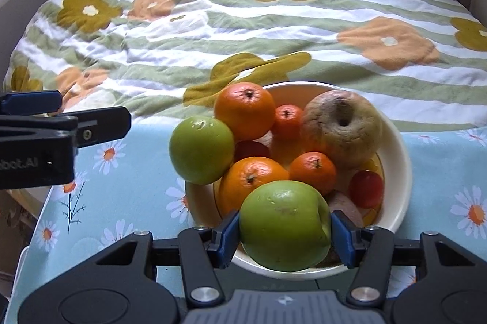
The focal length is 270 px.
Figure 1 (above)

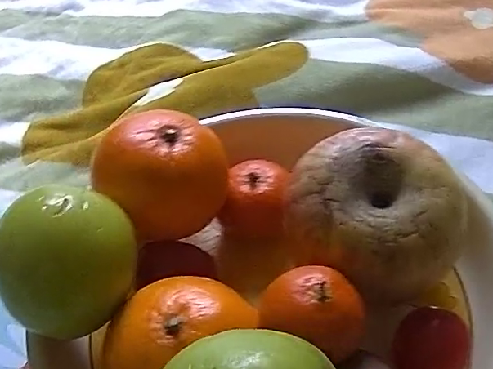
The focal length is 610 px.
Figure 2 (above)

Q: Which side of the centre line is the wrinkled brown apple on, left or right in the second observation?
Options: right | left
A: right
